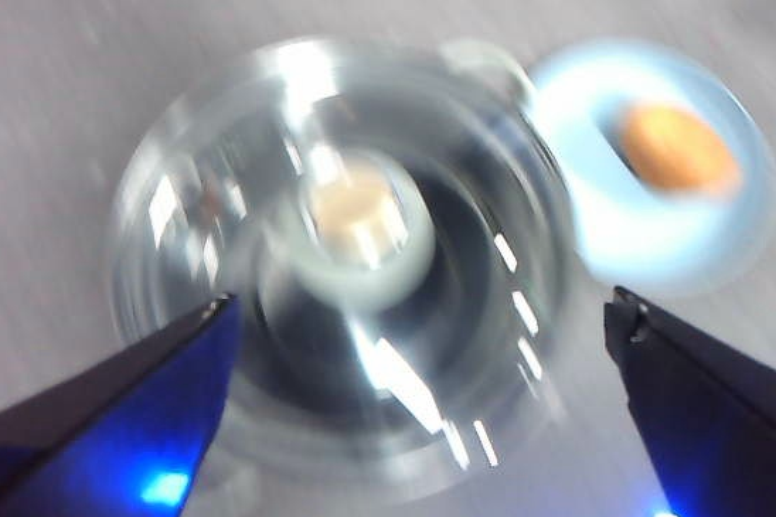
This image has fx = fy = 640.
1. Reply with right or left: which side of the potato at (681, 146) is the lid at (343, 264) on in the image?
left
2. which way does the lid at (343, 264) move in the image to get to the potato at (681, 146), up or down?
up
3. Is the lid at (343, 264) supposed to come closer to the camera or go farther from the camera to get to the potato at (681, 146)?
farther
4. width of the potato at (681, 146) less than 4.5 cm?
No
